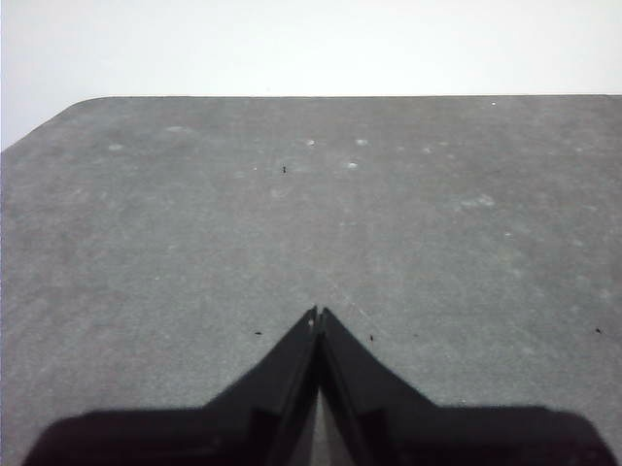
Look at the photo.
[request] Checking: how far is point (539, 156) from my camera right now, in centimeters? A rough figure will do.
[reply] roughly 51 cm
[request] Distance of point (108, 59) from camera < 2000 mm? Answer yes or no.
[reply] yes
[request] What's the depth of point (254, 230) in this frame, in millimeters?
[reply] roughly 384 mm
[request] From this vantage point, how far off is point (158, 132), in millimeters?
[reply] roughly 586 mm
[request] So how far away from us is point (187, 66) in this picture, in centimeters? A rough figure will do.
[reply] roughly 70 cm
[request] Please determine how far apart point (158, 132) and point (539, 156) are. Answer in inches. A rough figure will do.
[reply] roughly 19 in
